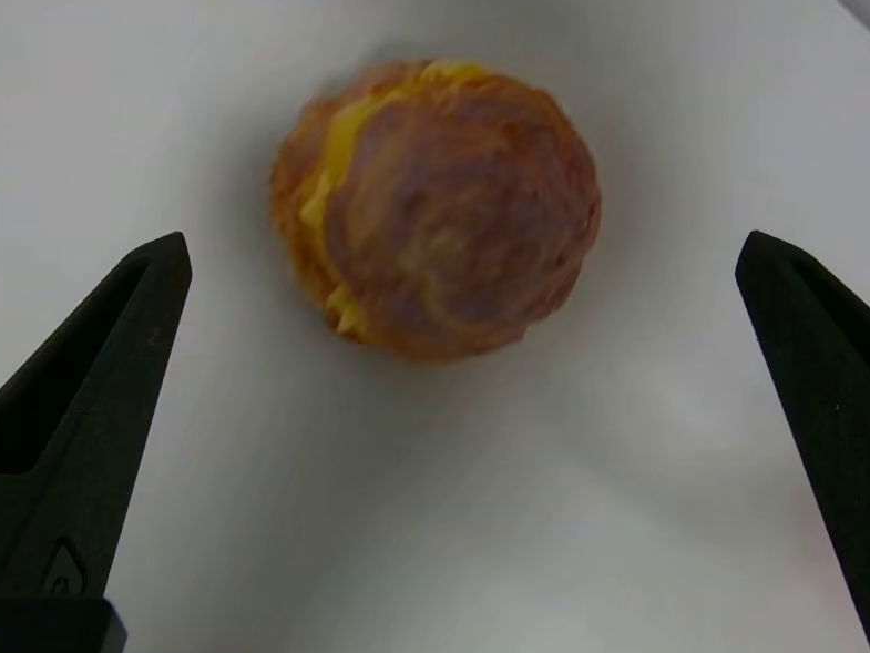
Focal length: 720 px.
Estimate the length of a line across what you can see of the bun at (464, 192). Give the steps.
Actual size ≈ 7.1 cm
Edge pixels: (297, 276), (580, 135)
Size in pixels = √((580 − 297)² + (276 − 135)²) = 316 px
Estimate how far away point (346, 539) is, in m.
0.205
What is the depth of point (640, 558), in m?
0.207
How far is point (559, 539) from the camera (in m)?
0.207
